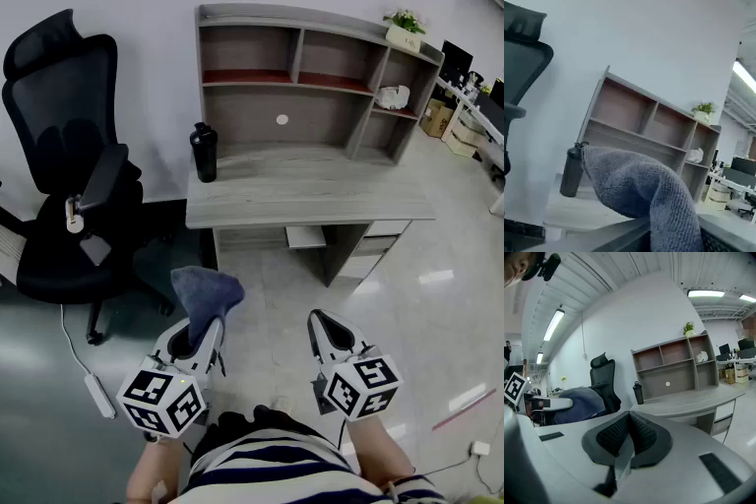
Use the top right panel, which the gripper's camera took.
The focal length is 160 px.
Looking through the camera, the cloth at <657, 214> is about 8.0 cm away.
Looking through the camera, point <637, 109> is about 94.2 cm away.
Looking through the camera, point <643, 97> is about 88.0 cm away.
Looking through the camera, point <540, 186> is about 78.3 cm away.
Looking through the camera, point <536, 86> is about 76.0 cm away.
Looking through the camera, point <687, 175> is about 106.0 cm away.
